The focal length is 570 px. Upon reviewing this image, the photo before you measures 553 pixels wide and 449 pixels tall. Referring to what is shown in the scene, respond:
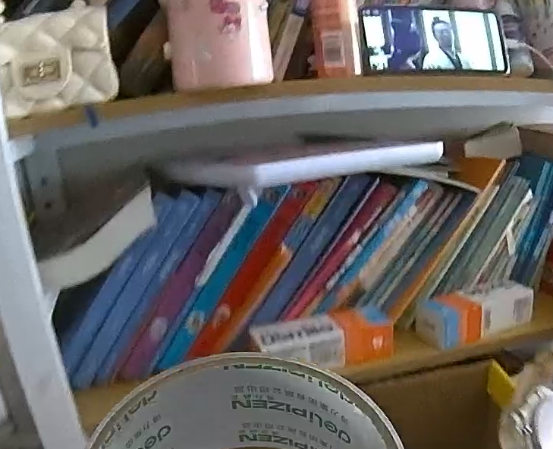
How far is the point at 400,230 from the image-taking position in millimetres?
622

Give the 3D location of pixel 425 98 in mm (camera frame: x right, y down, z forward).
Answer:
(171, -150, 634)

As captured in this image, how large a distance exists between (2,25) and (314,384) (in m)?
0.42

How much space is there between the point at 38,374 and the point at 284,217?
28.9 centimetres

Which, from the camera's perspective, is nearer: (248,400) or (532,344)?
(248,400)

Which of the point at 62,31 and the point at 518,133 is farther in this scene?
the point at 518,133

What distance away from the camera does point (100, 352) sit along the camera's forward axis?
22.09 inches

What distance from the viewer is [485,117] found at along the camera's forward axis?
0.79 m

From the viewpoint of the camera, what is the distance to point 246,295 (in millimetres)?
588

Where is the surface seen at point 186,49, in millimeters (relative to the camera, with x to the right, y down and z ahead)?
(-72, -148, 454)

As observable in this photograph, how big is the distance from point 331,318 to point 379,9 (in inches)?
12.81

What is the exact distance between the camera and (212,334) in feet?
1.92

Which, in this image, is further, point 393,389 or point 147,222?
point 147,222

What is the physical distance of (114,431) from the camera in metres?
0.13

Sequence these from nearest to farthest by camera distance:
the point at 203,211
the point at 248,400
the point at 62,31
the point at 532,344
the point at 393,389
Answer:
the point at 248,400 < the point at 393,389 < the point at 62,31 < the point at 203,211 < the point at 532,344

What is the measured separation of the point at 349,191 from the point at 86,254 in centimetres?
27.7

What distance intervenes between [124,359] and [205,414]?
0.45 meters

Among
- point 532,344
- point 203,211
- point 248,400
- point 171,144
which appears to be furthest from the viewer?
point 171,144

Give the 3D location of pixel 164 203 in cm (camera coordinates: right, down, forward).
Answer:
(-11.1, -2.2, 55.9)

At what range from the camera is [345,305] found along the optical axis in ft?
2.05

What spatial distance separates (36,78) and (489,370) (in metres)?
0.43

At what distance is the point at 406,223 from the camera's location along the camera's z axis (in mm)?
623

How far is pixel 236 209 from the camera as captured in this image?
1.880 ft
